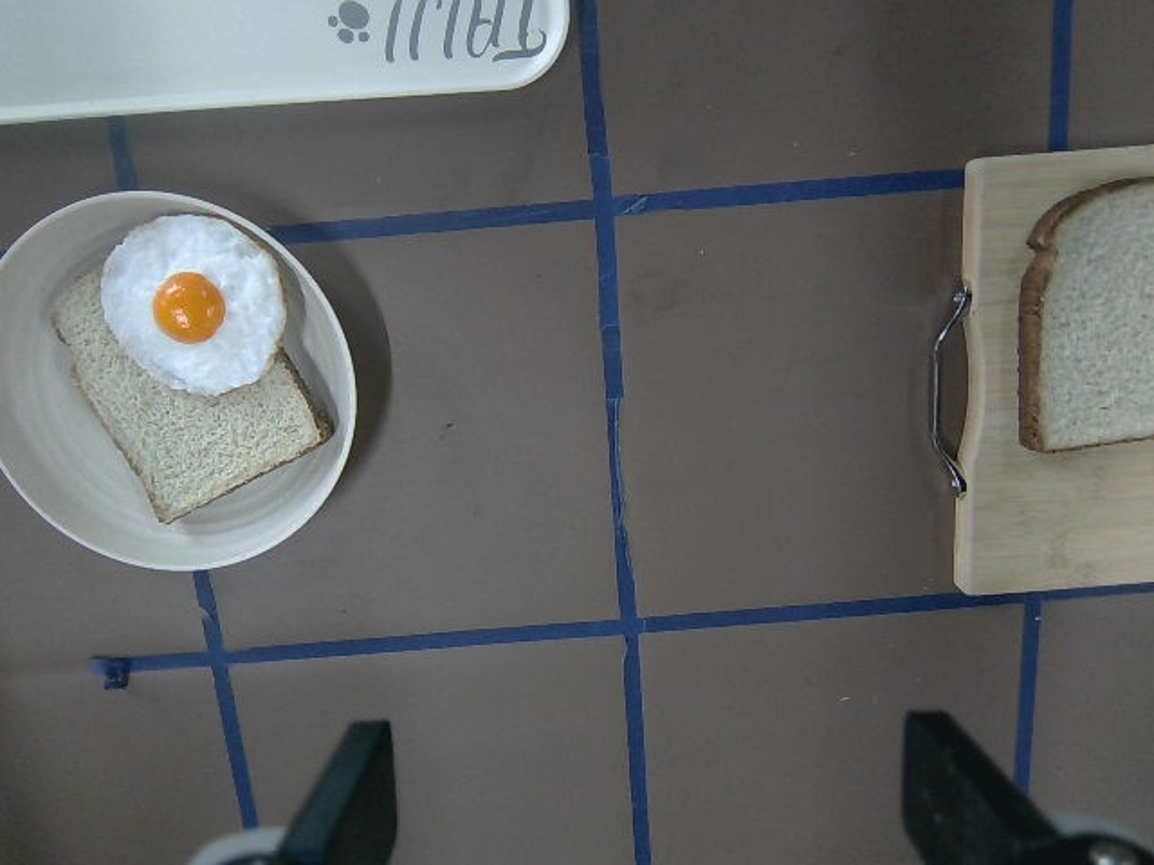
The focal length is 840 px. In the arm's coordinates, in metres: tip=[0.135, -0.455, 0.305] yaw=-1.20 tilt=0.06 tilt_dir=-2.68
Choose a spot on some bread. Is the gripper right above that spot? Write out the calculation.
Bread: at (1088, 283)
Where the gripper would land: (600, 439)
Error right in the image ≈ 0.247 m
Error up in the image ≈ 0.081 m
Image right, in the arm's axes = (cos(yaw), sin(yaw)) = (cos(-1.20), sin(-1.20)) = (0.362, -0.932)
Image up, in the arm's axes = (-sin(yaw), cos(yaw)) = (0.932, 0.362)
Move = error right · image right + error up · image up = 0.247 · (0.362, -0.932) + 0.081 · (0.932, 0.362) = (0.165, -0.201) m
New position = tip + move = (0.135, -0.455) + (0.165, -0.201) = (0.300, -0.656) m
Distance to move = √(0.165² + (-0.201)²) = 0.260 m
Lined up (within 0.02 m)? 0.260 ≥ 0.02, so no
